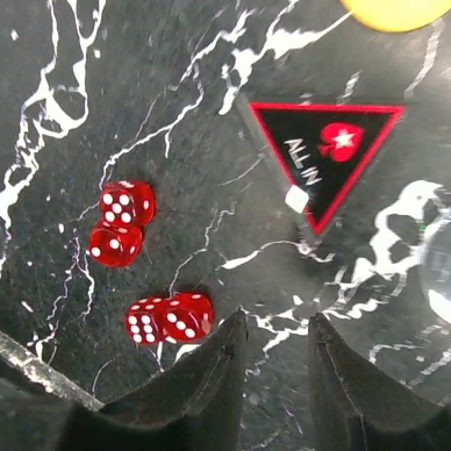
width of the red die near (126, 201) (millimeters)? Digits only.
23

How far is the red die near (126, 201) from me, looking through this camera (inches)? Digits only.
7.5

